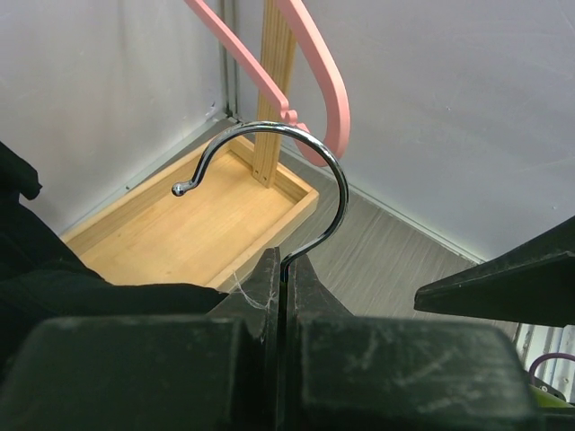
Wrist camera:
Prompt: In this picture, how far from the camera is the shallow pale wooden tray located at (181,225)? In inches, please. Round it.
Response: 25 in.

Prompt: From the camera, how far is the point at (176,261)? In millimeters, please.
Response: 591 mm.

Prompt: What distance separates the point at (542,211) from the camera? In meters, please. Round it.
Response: 0.58 m.

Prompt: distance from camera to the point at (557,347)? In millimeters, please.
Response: 563 mm.

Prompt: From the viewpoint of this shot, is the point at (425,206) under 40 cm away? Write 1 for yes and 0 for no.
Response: 0

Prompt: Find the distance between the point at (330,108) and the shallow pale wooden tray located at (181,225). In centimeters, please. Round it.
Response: 48 cm.

